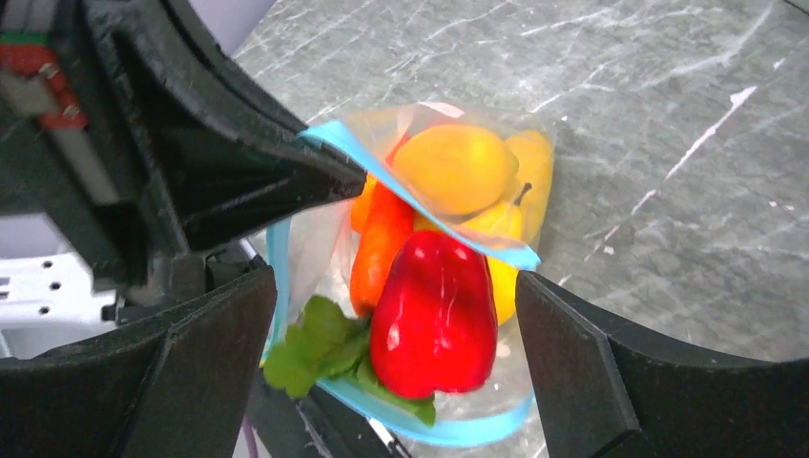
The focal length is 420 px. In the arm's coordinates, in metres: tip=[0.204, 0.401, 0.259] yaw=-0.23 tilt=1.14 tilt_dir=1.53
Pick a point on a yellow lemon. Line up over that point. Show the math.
Yellow lemon: pixel (456, 162)
Where the gripper would land: (453, 293)
Offset right in the picture ≈ -0.010 m
Offset up in the picture ≈ 0.089 m
Picture right, in the arm's axes = (cos(yaw), sin(yaw)) = (cos(-0.23), sin(-0.23)) = (0.974, -0.228)
Picture up, in the arm's axes = (-sin(yaw), cos(yaw)) = (0.228, 0.974)
Move = offset right · picture right + offset up · picture up = -0.010 · (0.974, -0.228) + 0.089 · (0.228, 0.974) = (0.011, 0.089) m
Target = tip + move = (0.204, 0.401) + (0.011, 0.089) = (0.215, 0.490) m
Distance to move = √(0.011² + 0.089²) = 0.090 m
Already lined up (within 0.02 m)? 0.090 ≥ 0.02, so no
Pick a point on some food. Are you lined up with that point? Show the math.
Food: pixel (433, 320)
Where the gripper would land: (453, 293)
Offset right in the picture ≈ -0.010 m
Offset up in the picture ≈ -0.014 m
Picture right, in the arm's axes = (cos(yaw), sin(yaw)) = (cos(-0.23), sin(-0.23)) = (0.974, -0.228)
Picture up, in the arm's axes = (-sin(yaw), cos(yaw)) = (0.228, 0.974)
Move = offset right · picture right + offset up · picture up = -0.010 · (0.974, -0.228) + (-0.014) · (0.228, 0.974) = (-0.013, -0.011) m
Target = tip + move = (0.204, 0.401) + (-0.013, -0.011) = (0.191, 0.390) m
Distance to move = √((-0.013)² + (-0.011)²) = 0.017 m
Lined up (within 0.02 m)? 0.017 < 0.02, so yes
